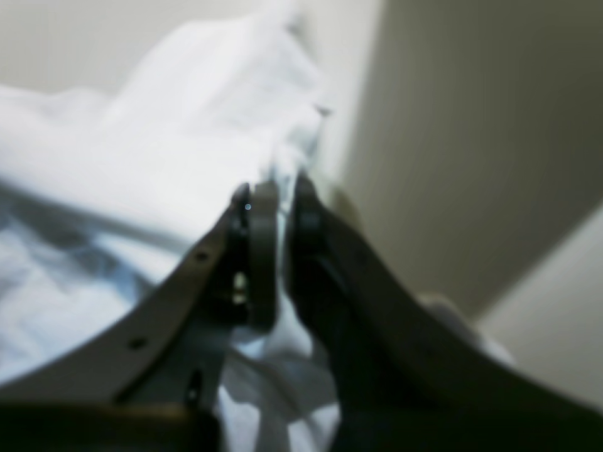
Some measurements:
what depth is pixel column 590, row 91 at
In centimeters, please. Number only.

20.4

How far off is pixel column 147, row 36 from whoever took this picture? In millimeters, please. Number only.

269

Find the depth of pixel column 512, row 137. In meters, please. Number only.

0.206

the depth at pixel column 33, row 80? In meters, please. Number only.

0.281

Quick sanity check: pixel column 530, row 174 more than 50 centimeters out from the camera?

no

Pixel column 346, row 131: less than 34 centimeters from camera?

yes

